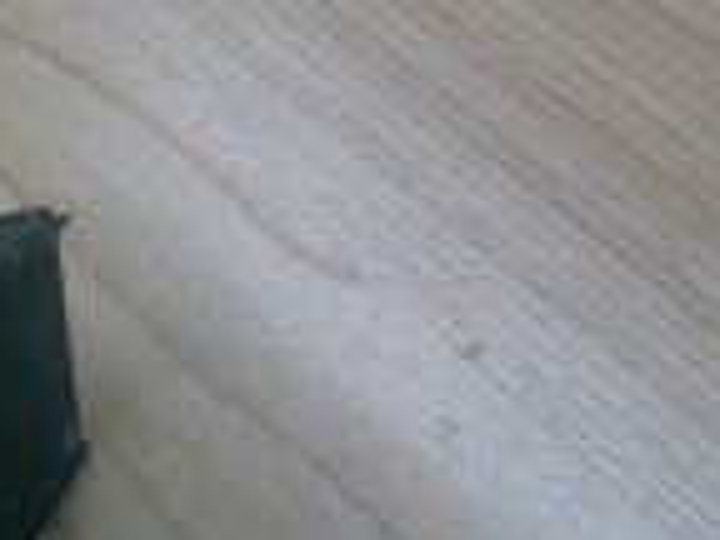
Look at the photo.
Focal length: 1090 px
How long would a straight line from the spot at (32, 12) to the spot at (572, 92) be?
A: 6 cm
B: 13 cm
A: 6 cm

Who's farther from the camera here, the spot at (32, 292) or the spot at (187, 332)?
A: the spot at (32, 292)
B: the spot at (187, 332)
B: the spot at (187, 332)

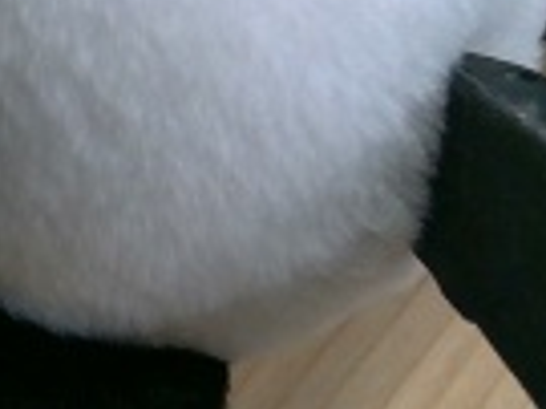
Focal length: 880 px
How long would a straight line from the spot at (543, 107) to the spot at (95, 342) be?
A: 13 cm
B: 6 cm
B: 6 cm

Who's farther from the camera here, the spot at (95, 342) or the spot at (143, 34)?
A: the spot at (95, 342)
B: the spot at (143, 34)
A: the spot at (95, 342)

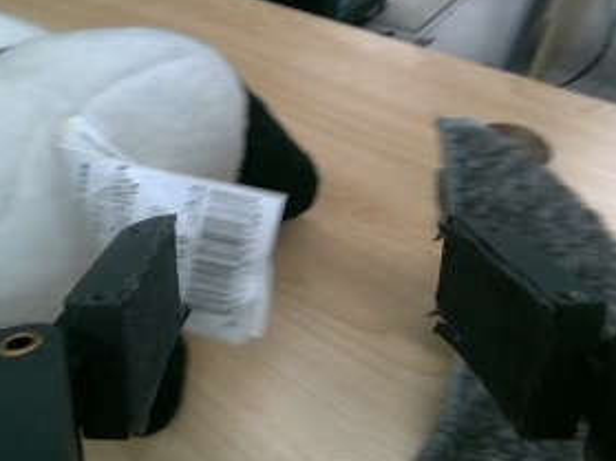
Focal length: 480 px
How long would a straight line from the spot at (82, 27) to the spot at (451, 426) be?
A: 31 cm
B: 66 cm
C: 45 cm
C: 45 cm

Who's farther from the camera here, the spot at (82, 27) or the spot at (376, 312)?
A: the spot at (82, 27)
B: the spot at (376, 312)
A: the spot at (82, 27)

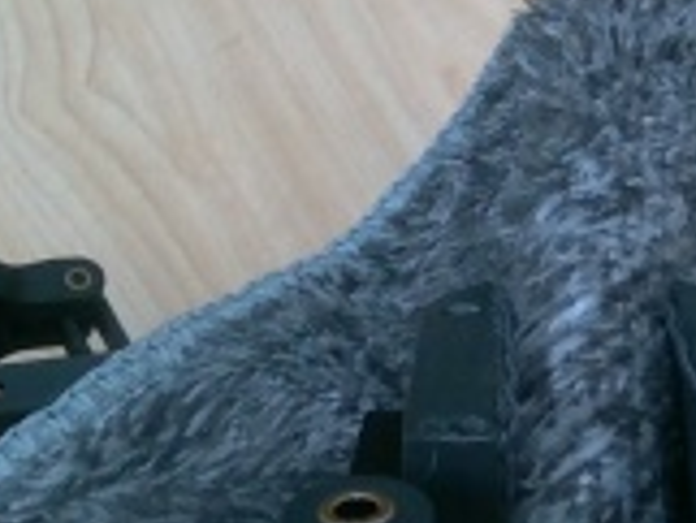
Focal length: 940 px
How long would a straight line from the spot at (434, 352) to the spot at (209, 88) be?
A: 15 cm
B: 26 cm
B: 26 cm

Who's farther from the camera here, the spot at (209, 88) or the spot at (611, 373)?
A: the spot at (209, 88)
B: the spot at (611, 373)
A: the spot at (209, 88)

